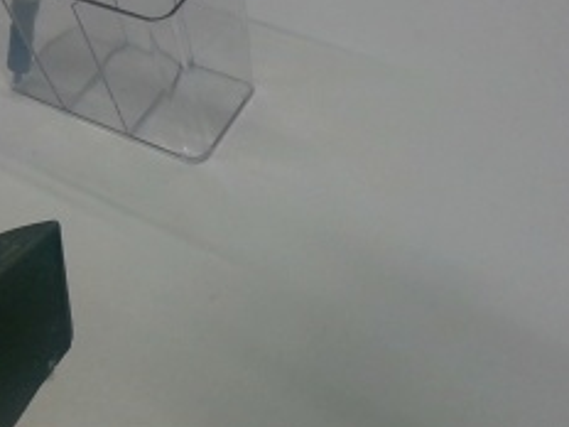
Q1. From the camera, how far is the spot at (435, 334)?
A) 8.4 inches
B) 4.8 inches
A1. A)

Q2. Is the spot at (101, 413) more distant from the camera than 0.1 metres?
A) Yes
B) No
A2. A)

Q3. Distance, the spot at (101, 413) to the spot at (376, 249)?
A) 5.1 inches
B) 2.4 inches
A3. A)

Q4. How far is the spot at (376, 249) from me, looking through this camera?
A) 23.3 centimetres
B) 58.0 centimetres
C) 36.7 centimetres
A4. A)

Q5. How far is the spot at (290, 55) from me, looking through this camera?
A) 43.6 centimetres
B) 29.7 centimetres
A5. B)

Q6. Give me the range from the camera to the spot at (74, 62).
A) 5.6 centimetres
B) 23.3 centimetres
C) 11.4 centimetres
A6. B)

